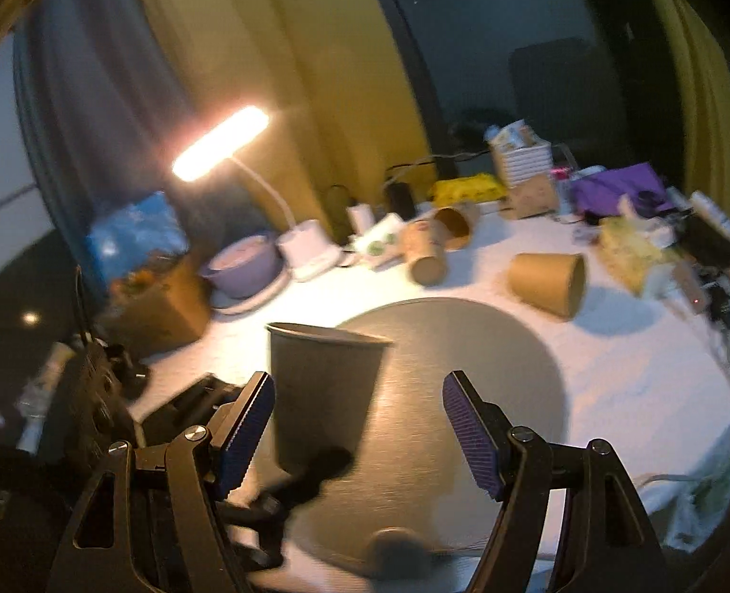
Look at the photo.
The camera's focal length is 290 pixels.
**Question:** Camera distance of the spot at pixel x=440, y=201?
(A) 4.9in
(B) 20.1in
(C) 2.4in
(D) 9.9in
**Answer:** B

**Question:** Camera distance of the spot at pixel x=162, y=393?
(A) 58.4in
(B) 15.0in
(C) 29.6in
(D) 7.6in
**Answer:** B

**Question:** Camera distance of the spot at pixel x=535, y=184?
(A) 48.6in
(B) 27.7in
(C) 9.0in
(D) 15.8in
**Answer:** D

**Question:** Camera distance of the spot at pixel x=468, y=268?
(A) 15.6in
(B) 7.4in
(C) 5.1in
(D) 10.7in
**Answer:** A

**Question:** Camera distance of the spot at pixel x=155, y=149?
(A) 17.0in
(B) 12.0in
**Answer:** A

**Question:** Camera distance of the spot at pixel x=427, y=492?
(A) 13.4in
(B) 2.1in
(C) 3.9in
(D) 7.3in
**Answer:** D

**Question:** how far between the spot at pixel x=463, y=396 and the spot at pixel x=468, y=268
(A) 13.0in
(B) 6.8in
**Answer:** A

